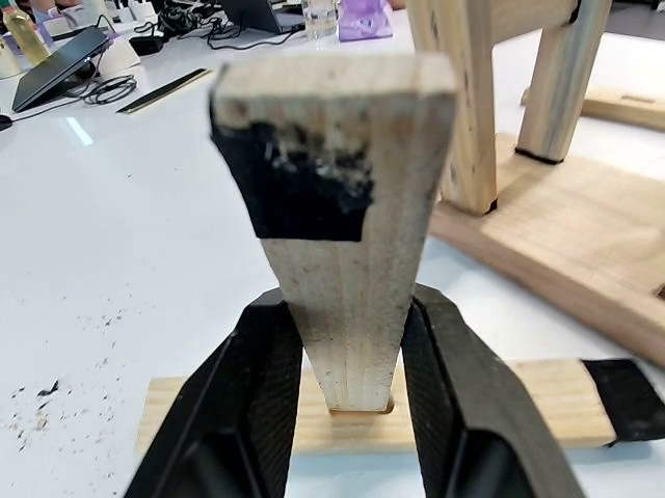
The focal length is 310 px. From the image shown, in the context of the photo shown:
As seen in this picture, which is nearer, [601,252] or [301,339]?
[301,339]

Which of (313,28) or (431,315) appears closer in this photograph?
(431,315)

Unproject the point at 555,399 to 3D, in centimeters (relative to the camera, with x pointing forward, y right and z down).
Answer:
(14.1, 9.6, 5.9)

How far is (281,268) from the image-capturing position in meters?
0.063

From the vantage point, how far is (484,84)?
163mm

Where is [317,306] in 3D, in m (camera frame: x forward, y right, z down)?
(0.071, -0.005, 0.009)

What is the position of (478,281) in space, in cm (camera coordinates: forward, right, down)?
(21.1, 9.2, 0.9)

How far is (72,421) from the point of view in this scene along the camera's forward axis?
176 millimetres

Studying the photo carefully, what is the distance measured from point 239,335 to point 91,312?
0.772ft

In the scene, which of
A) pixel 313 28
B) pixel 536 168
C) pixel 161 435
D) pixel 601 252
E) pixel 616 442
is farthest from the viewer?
pixel 313 28

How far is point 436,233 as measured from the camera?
0.241 m

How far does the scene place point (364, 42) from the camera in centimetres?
68.0

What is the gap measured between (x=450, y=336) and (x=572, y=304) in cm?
15.8

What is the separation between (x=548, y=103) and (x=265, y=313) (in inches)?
10.63

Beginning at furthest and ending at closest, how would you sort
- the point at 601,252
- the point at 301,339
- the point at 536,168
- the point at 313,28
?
the point at 313,28 > the point at 536,168 > the point at 601,252 > the point at 301,339

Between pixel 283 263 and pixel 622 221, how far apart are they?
0.798ft

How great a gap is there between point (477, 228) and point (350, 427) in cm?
15.3

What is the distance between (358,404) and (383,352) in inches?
1.72

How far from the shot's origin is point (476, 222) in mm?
218

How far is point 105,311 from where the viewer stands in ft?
0.766

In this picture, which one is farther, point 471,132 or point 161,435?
point 471,132

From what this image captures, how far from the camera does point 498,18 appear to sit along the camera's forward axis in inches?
6.11

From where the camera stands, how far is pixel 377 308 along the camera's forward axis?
6.9 centimetres
